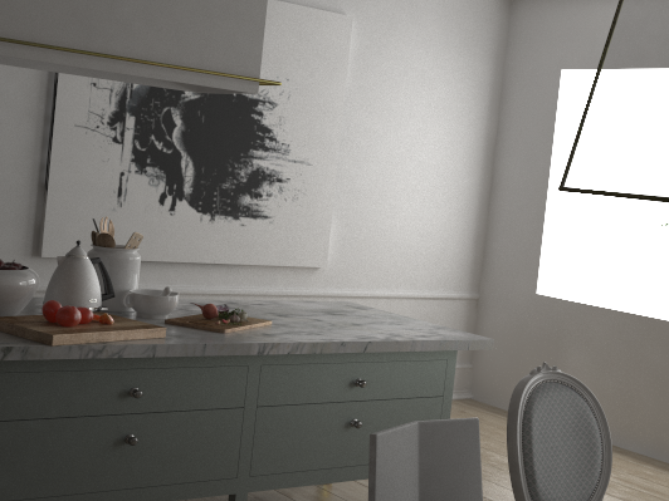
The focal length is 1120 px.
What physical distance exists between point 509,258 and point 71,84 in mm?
2730

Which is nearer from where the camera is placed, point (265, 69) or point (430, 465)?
point (430, 465)

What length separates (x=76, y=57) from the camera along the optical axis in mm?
3292

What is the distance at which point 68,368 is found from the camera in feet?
10.2

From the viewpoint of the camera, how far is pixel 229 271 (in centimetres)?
555

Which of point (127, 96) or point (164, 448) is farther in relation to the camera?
point (127, 96)

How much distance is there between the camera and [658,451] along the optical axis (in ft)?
18.1

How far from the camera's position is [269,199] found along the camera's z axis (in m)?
5.59

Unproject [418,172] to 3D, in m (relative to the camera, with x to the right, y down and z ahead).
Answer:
(0.47, -0.44, 6.19)

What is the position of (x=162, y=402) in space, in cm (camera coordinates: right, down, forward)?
(-50, 44, 329)

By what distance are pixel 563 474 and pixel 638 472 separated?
263cm

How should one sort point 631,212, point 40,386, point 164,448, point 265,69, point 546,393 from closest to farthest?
point 546,393 < point 40,386 < point 164,448 < point 265,69 < point 631,212

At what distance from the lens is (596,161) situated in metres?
1.60

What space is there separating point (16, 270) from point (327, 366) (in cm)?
102

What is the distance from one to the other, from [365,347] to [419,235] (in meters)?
2.71

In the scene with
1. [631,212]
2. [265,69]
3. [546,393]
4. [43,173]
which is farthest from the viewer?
[631,212]

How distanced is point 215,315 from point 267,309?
500 millimetres

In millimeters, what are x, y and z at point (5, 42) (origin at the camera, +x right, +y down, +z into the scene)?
(-911, -580, 3115)

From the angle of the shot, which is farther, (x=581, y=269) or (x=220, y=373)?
(x=581, y=269)

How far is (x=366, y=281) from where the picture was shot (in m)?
6.07

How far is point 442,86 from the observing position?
6219 millimetres

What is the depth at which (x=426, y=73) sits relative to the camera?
6147 millimetres

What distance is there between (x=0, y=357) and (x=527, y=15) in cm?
429
